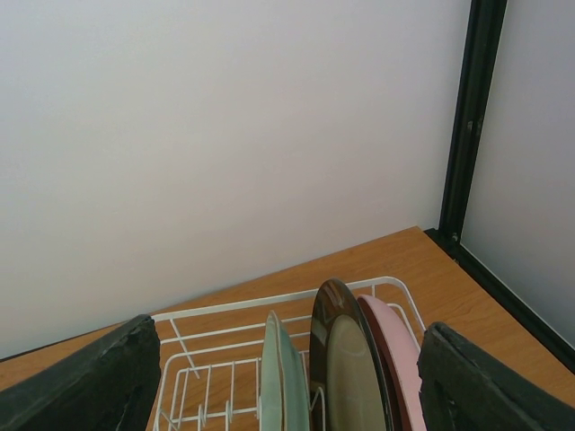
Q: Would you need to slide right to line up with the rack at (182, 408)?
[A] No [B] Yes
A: [A] No
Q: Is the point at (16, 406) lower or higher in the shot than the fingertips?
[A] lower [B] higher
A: [A] lower
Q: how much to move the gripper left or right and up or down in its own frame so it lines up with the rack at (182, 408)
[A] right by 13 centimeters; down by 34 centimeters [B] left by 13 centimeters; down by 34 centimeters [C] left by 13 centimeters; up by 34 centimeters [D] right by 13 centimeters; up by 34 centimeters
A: [B] left by 13 centimeters; down by 34 centimeters
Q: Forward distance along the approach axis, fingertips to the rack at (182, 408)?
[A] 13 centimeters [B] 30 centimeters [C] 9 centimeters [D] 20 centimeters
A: [D] 20 centimeters
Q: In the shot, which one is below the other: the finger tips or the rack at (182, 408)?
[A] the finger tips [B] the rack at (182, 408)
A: [B] the rack at (182, 408)
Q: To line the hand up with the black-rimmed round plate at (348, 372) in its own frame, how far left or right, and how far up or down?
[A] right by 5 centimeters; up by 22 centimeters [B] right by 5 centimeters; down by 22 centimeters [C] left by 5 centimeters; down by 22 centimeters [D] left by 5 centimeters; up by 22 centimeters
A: [B] right by 5 centimeters; down by 22 centimeters
